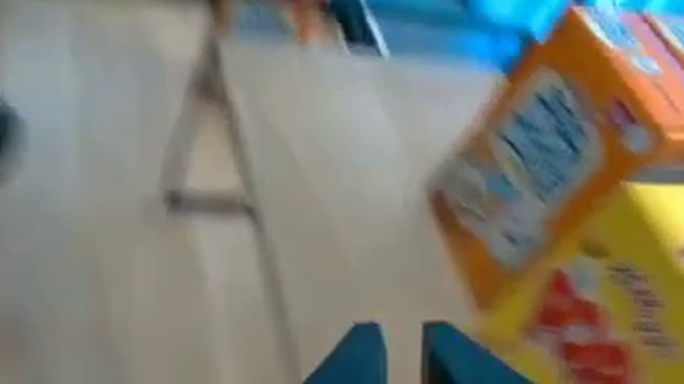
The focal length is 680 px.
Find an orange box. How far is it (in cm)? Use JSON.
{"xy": [601, 117], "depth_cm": 25.0}
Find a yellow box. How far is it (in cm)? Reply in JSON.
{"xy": [649, 326], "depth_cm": 19.6}
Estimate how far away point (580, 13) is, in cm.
25.5
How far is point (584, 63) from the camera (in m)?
0.25
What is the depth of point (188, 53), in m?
0.57
